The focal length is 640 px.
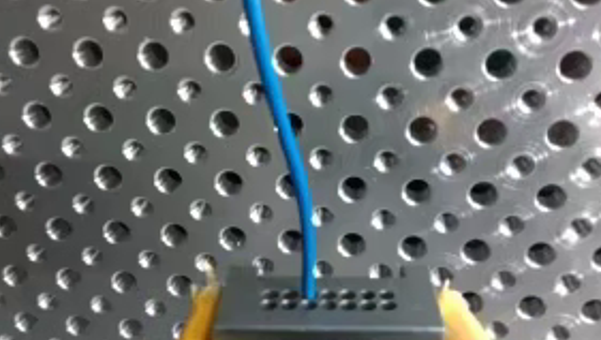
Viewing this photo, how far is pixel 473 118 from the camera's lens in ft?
0.623

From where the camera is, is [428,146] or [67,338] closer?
[428,146]

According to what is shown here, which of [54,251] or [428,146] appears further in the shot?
[54,251]

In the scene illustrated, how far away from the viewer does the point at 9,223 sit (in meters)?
0.229

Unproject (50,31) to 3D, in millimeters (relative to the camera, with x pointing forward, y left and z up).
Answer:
(198, 74, 41)

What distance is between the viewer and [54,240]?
8.88 inches

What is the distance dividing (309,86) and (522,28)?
6.2 cm

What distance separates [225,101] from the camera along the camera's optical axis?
0.651 feet

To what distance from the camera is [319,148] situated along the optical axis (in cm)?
20.0

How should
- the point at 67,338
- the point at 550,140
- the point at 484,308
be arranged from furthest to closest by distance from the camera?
the point at 67,338 → the point at 484,308 → the point at 550,140

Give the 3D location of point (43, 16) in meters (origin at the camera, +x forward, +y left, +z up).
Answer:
(0.198, 0.076, 0.045)

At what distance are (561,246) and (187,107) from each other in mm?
125

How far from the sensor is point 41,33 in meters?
0.198

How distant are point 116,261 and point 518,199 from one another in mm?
137

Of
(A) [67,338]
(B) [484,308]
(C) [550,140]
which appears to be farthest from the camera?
(A) [67,338]

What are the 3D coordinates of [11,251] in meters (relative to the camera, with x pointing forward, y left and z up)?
(0.229, 0.102, -0.029)

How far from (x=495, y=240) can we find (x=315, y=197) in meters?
0.059

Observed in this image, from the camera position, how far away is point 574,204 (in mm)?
195

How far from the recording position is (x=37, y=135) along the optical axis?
8.30 inches

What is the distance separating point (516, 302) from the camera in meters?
0.211

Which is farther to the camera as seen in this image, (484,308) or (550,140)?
(484,308)

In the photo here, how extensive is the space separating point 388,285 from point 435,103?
0.272ft

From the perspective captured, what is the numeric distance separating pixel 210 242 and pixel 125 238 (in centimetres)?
3.1
